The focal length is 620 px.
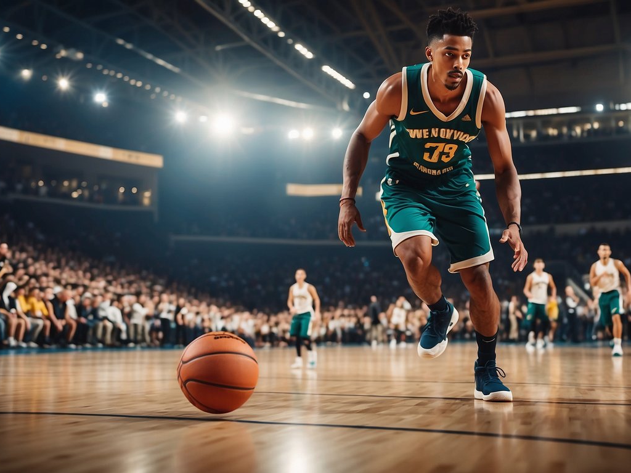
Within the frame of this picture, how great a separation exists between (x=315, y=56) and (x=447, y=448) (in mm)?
18335

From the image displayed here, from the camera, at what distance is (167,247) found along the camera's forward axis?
30.0m

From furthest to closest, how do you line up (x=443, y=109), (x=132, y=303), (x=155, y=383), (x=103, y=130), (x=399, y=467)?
(x=103, y=130) → (x=132, y=303) → (x=155, y=383) → (x=443, y=109) → (x=399, y=467)

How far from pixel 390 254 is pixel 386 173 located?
28935mm

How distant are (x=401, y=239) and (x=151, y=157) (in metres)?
29.2

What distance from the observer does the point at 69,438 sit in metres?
2.34

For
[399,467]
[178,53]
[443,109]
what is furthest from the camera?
[178,53]

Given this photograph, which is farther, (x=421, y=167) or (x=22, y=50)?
(x=22, y=50)

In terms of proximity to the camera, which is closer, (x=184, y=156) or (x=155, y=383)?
(x=155, y=383)

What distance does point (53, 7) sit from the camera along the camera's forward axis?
664 inches

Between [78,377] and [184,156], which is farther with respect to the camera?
[184,156]

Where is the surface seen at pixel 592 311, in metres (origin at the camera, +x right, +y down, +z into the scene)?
(9.57, 2.59, 21.42)

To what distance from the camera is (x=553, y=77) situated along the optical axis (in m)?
21.9

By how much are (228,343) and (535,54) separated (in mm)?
18999

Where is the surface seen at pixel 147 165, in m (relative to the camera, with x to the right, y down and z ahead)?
(-8.49, -3.56, 31.27)

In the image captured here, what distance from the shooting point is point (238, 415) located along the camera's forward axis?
10.2 feet

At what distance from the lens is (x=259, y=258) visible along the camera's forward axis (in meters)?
32.6

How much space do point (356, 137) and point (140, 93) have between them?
23445 millimetres

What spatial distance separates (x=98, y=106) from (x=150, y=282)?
10.1 meters

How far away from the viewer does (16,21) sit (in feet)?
61.4

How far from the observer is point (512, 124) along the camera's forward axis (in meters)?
30.0

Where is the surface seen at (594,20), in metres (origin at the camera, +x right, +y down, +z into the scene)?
(8.17, -6.34, 18.17)

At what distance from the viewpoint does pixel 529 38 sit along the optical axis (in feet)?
62.8
